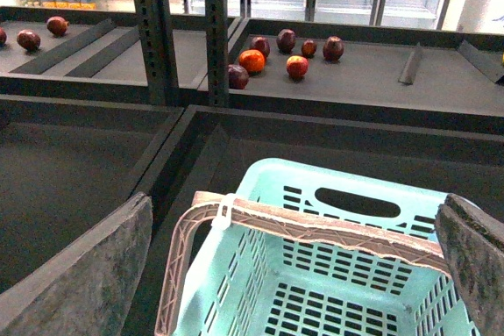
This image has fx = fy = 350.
### Give me the in-plane correction for aiming the gripper at the basket at (256, 282). In inches, please. Format: JSON Count left and up as positive.
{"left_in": 0.6, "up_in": -13.9}

### Give the along-axis distance from the fingertip plane to the basket at (256, 282). In inches, please. Format: JSON
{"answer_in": 9.1}

